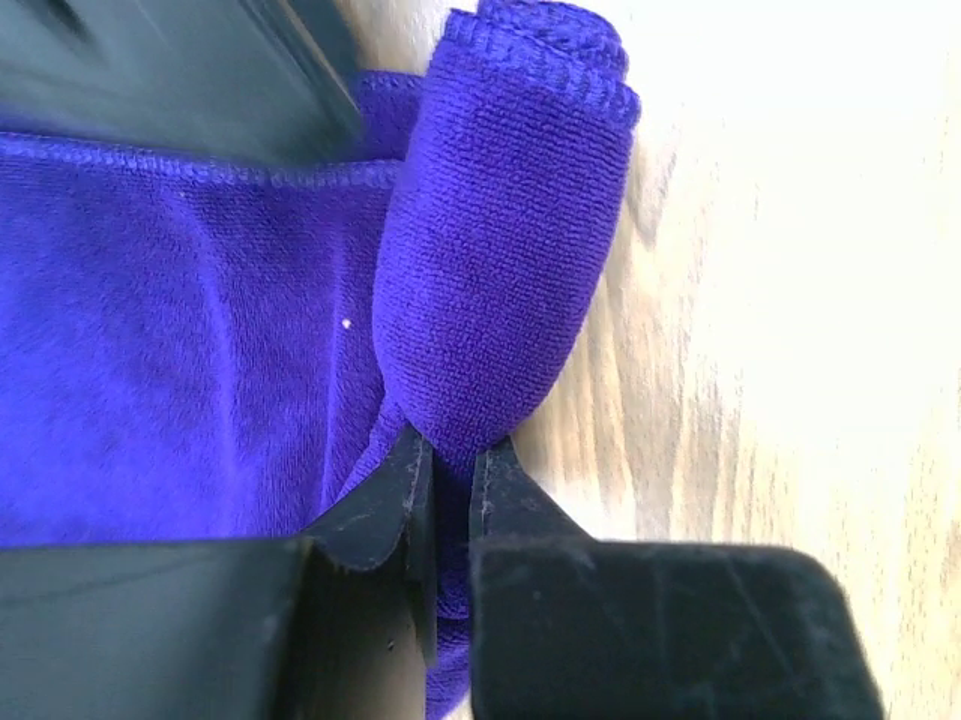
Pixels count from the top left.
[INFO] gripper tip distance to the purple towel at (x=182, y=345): 82 mm
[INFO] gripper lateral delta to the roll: 9 mm to the right
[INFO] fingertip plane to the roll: 7 mm
